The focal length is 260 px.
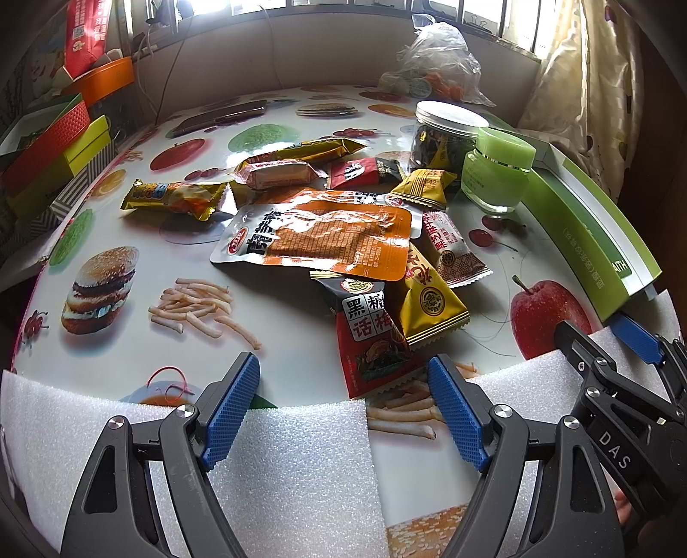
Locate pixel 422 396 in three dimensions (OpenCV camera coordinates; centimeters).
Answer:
(3.8, 5.1, 11.2)

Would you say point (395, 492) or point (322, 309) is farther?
point (322, 309)

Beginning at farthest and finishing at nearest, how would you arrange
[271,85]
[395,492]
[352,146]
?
1. [271,85]
2. [352,146]
3. [395,492]

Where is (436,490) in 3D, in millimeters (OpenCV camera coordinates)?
(41, 88, 85)

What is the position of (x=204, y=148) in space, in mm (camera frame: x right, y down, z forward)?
(-173, -177, 267)

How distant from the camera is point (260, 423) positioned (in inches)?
3.94

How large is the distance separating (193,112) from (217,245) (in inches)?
18.82

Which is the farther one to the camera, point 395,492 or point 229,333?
point 229,333

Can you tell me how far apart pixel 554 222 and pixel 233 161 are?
0.315m

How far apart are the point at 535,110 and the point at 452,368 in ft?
2.783

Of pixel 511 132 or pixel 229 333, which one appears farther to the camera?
pixel 511 132

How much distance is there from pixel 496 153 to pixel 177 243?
24.6 cm

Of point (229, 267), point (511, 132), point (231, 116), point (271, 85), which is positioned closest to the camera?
point (229, 267)

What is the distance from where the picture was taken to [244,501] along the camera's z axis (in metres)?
0.077

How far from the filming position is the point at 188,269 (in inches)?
6.05

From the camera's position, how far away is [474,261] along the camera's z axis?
0.142 m

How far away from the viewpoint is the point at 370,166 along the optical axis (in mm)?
197

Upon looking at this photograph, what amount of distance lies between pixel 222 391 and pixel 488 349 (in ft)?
0.423

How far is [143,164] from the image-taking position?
0.264 metres

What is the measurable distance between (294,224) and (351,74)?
56.3 cm

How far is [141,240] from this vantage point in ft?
0.563

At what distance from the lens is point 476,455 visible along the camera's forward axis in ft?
0.201

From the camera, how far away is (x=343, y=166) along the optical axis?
0.692 ft
